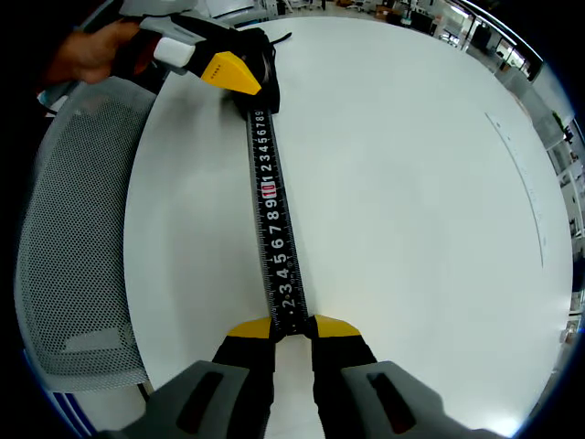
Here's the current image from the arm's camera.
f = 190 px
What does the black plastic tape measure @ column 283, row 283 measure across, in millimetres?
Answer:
around 23 millimetres
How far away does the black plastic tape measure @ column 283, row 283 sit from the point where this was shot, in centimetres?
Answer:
around 11.5 centimetres
